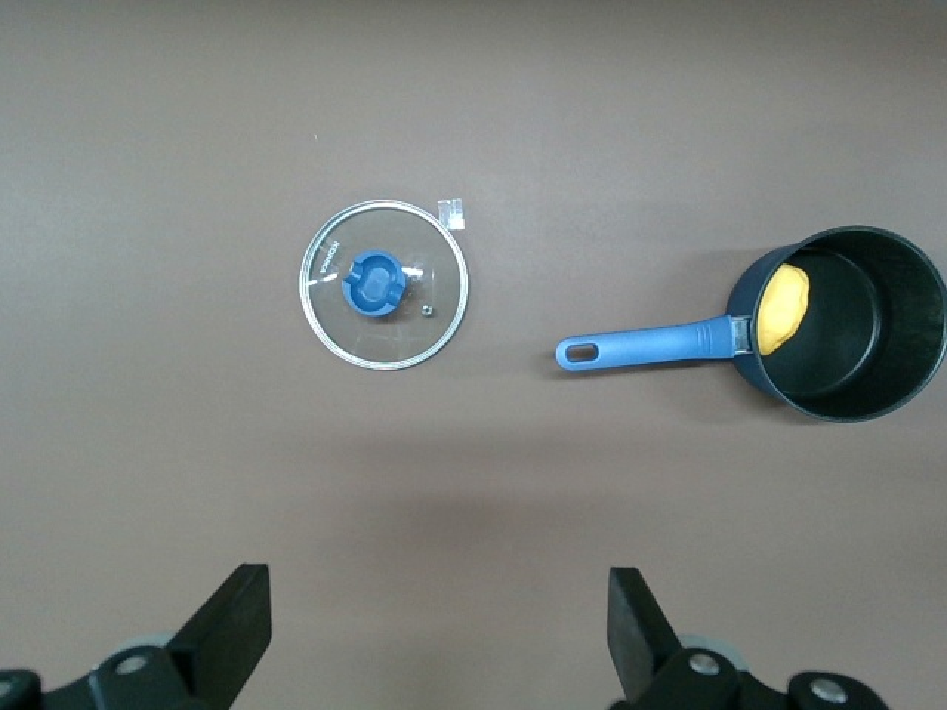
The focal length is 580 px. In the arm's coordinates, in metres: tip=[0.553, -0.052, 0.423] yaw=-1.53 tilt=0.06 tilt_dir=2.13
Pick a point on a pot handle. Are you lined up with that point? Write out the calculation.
Pot handle: pixel (715, 339)
Spot straight below the gripper: (490, 372)
Offset right in the image ≈ 0.200 m
Offset up in the image ≈ 0.038 m
Image right, in the arm's axes = (cos(yaw), sin(yaw)) = (cos(-1.53), sin(-1.53)) = (0.041, -0.999)
Image up, in the arm's axes = (-sin(yaw), cos(yaw)) = (0.999, 0.041)
Move = offset right × image right + offset up × image up = 0.200 × (0.041, -0.999) + 0.038 × (0.999, 0.041) = (0.046, -0.198) m
Goal = tip + move = (0.553, -0.052) + (0.046, -0.198) = (0.599, -0.250) m
Length of the move = √(0.046² + (-0.198)²) = 0.203 m
Lined up (within 0.02 m)? 0.203 ≥ 0.02, so no
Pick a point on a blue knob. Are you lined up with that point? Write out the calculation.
Blue knob: pixel (373, 287)
Spot straight below the gripper: (490, 372)
Offset right in the image ≈ -0.105 m
Offset up in the image ≈ 0.089 m
Image right, in the arm's axes = (cos(yaw), sin(yaw)) = (cos(-1.53), sin(-1.53)) = (0.041, -0.999)
Image up, in the arm's axes = (-sin(yaw), cos(yaw)) = (0.999, 0.041)
Move = offset right × image right + offset up × image up = -0.105 × (0.041, -0.999) + 0.089 × (0.999, 0.041) = (0.085, 0.109) m
Goal = tip + move = (0.553, -0.052) + (0.085, 0.109) = (0.638, 0.057) m
Length of the move = √(0.085² + 0.109²) = 0.138 m
Lined up (within 0.02 m)? 0.138 ≥ 0.02, so no
